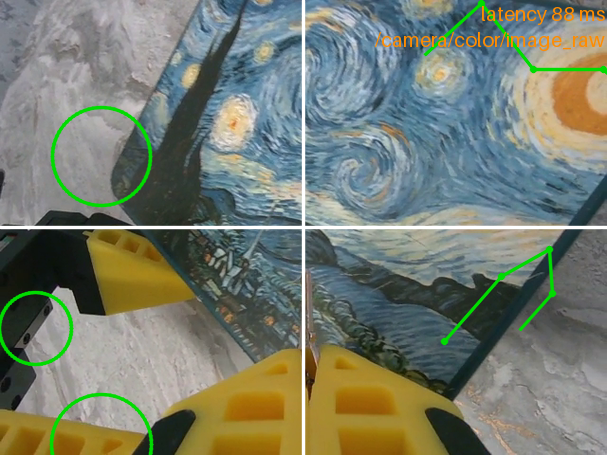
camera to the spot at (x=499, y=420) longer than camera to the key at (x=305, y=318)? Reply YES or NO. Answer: YES
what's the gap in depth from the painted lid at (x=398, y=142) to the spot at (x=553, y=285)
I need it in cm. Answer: 3.6 cm
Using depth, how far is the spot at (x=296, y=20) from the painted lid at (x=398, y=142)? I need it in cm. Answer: 6.6 cm
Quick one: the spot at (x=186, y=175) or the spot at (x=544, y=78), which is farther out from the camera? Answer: The spot at (x=186, y=175)
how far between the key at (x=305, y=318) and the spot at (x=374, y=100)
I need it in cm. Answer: 6.7 cm
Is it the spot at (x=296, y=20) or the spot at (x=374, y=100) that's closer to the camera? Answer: The spot at (x=374, y=100)
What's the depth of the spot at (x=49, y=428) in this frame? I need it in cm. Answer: 12.0 cm
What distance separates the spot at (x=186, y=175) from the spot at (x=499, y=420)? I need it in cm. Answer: 15.8 cm
